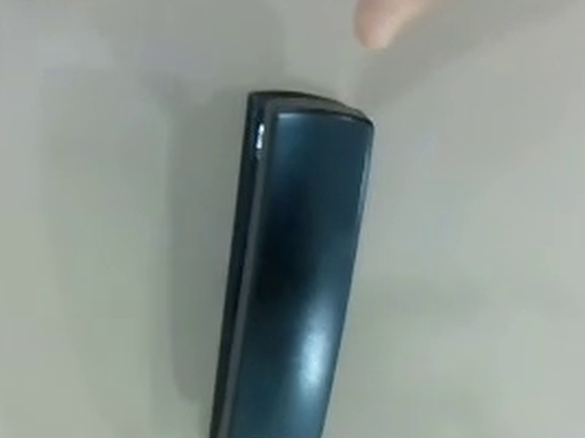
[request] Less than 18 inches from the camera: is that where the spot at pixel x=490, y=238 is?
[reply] yes
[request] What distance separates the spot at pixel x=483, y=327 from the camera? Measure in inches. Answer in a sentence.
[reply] The camera is 10.6 inches from the spot at pixel x=483, y=327.
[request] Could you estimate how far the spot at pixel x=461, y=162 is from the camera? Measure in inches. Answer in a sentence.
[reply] The camera is 10.4 inches from the spot at pixel x=461, y=162.
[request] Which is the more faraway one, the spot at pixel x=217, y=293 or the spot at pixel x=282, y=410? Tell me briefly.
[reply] The spot at pixel x=217, y=293, by depth.
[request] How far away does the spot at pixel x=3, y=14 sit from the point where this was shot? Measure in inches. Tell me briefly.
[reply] Roughly 9.4 inches from the viewpoint.
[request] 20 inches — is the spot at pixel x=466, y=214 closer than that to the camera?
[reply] yes
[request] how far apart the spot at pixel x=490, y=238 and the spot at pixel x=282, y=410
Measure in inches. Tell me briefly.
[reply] Approximately 3.9 inches.
